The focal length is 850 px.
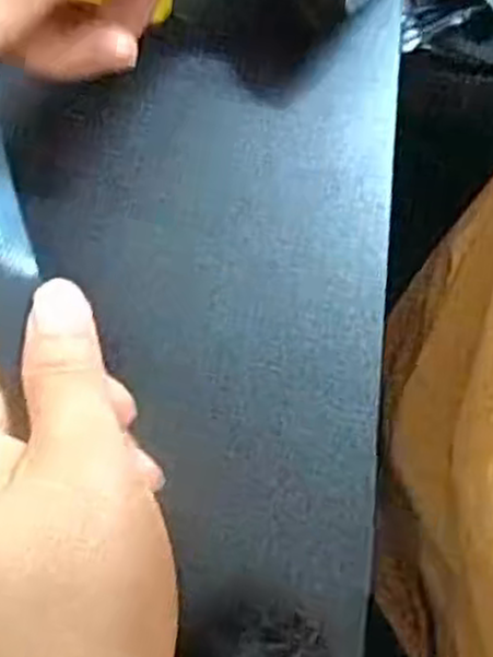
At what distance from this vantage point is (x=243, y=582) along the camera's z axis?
284 mm

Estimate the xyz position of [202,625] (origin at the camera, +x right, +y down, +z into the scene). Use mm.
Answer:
(-14, 87, 264)

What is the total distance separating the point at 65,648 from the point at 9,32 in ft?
0.492

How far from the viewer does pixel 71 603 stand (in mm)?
199

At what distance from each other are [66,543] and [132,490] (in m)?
0.022

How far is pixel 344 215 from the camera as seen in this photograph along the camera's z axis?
0.347 metres

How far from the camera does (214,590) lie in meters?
0.278

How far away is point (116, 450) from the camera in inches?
8.66

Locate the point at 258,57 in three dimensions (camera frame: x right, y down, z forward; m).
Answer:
(0.004, -0.106, 0.322)

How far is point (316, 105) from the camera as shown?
335mm

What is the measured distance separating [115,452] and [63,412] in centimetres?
1.7

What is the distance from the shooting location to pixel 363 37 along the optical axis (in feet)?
1.066

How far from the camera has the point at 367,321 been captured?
0.345 meters

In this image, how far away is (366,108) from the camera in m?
0.338

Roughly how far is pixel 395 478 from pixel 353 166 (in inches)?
5.51

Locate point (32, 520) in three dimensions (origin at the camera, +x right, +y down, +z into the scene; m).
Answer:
(-0.052, 0.045, 0.205)
